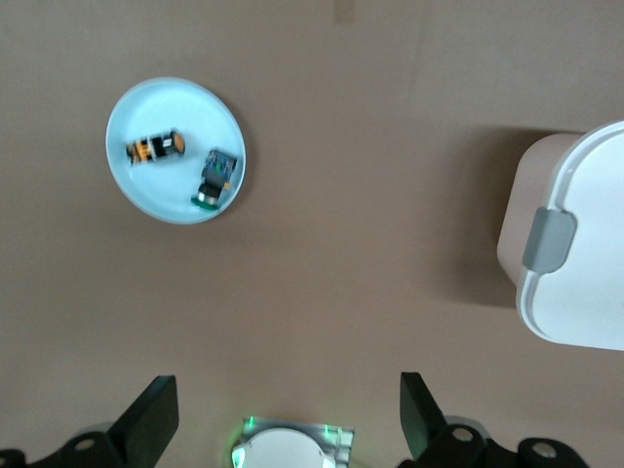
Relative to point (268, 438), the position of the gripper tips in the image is higher.
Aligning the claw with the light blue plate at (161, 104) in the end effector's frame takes 19 cm left and 21 cm up.
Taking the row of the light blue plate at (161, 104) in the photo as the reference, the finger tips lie below it.
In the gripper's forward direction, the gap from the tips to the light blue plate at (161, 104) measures 34 cm.
